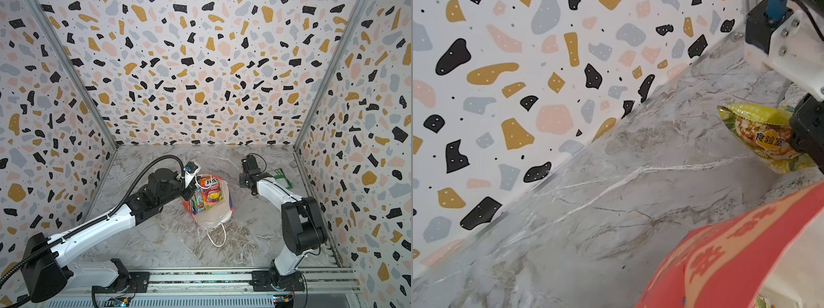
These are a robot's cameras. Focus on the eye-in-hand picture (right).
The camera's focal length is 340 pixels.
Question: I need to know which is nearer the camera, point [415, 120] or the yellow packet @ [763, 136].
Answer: The yellow packet @ [763, 136] is closer.

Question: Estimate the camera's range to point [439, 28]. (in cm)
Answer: It's 46.9 cm away.

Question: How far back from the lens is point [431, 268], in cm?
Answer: I'd estimate 53.7 cm.

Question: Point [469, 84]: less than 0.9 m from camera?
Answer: yes

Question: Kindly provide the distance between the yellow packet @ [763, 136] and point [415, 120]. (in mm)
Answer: 431 mm

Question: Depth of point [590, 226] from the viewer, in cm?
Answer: Roughly 47.9 cm.

